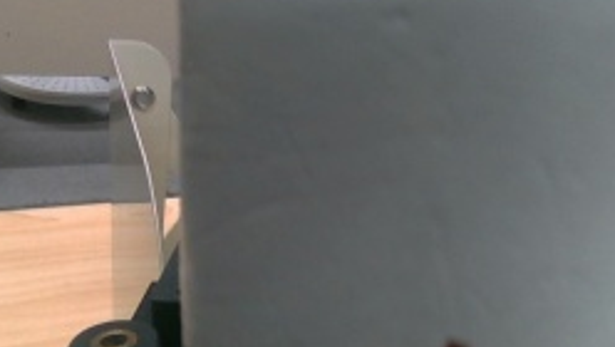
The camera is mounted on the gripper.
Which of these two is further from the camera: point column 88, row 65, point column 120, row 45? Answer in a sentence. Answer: As for point column 88, row 65 and point column 120, row 45, the farther away is point column 88, row 65.
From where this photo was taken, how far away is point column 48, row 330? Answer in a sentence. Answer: The distance between the camera and point column 48, row 330 comes out to 0.29 metres.
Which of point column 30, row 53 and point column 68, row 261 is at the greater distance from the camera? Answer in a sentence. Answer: Of point column 30, row 53 and point column 68, row 261, the camera is farther from point column 30, row 53.
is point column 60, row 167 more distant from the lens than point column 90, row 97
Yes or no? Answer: No.
